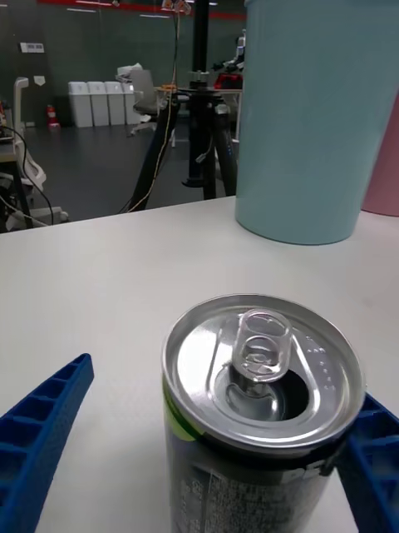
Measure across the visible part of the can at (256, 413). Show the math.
Physical size ≈ 4.7 cm
Edges: (165, 413), (357, 413)
Size in pixels = 357 - 165 = 192 px
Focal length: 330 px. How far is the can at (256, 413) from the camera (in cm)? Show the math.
Distance = focal length * physical size / size in pixels = 330 * 4.7 / 192 = 8.1 cm
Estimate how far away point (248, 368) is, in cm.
8.5
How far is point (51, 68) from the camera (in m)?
5.37
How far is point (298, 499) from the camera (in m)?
0.08
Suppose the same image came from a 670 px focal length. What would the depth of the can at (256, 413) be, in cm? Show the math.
Distance = focal length * physical size / size in pixels = 670 * 4.7 / 192 = 16.4 cm
